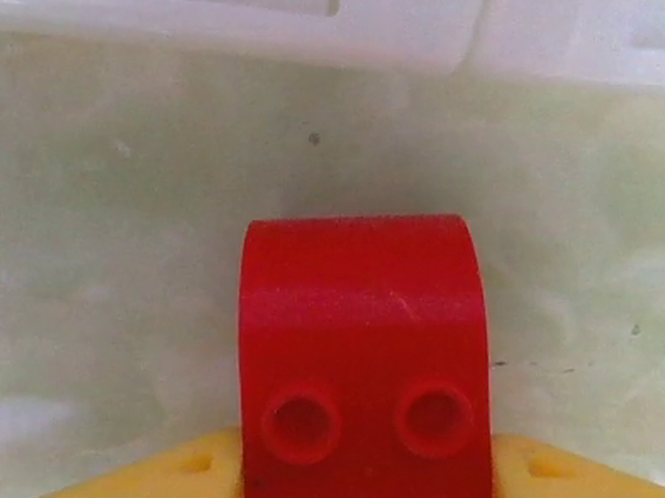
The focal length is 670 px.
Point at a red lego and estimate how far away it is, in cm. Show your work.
Pixel: (360, 312)
Endpoints: (243, 427), (489, 419)
Apparent span = sqrt((489 - 243)^2 + (427 - 419)^2) = 246 px
Physical span ≈ 2.9 cm
Depth = focal length * physical span / apparent span = 670 * 2.9 / 246 = 7.9 cm
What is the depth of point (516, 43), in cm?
7.3
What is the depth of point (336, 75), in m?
0.106
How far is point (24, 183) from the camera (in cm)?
10.4
